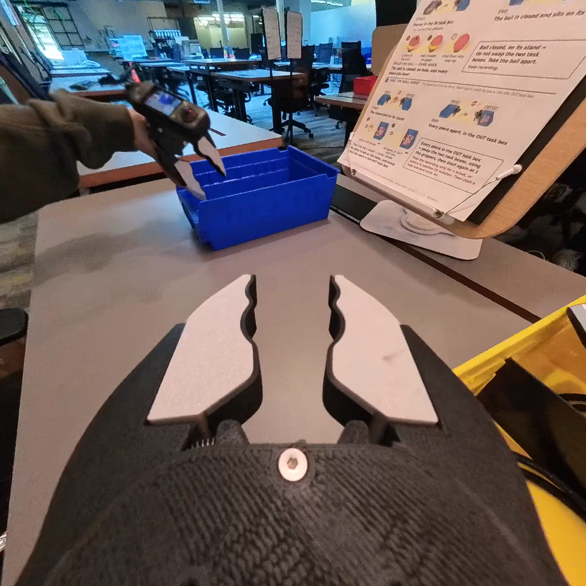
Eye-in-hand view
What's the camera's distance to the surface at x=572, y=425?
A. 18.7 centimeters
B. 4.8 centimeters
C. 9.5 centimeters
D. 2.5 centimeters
A. 18.7 centimeters
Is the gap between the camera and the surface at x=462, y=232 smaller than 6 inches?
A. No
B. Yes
A. No
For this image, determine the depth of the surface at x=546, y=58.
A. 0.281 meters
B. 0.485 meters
A. 0.281 meters
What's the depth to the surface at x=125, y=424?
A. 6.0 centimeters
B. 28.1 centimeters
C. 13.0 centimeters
A. 6.0 centimeters
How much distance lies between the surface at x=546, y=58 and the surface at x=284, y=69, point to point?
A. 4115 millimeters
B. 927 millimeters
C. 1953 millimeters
A. 4115 millimeters
